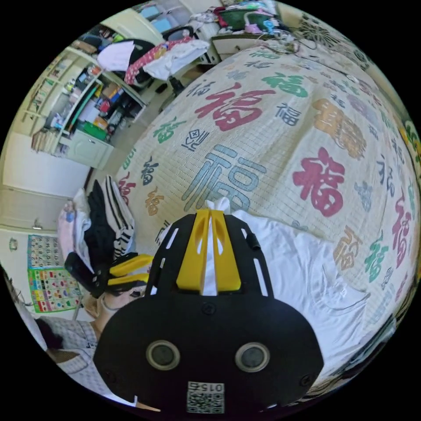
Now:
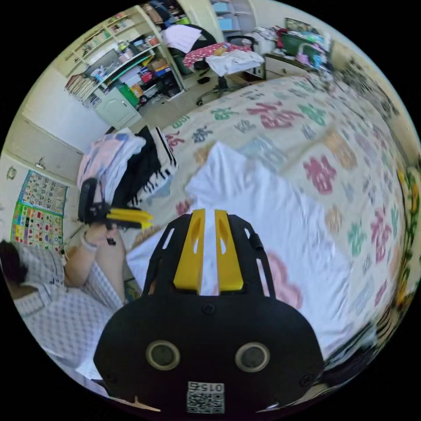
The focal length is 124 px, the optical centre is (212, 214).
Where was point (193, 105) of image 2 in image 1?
hidden
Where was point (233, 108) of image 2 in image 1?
[179, 117]
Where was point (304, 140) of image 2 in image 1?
[286, 130]
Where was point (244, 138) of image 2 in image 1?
[195, 161]
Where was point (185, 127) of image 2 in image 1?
[133, 164]
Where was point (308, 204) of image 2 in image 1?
[308, 245]
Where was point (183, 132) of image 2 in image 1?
[133, 172]
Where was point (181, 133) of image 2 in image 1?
[131, 174]
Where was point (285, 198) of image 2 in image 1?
[270, 246]
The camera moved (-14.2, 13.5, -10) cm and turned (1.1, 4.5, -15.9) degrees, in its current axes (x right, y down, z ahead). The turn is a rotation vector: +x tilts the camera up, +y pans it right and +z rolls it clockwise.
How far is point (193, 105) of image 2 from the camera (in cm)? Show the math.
In image 1: hidden, so can't triangulate
Depth ≈ 123.4 cm
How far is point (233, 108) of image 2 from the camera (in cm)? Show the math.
In image 1: (179, 117)
Lens distortion: too large to triangulate
Depth ≈ 44.1 cm
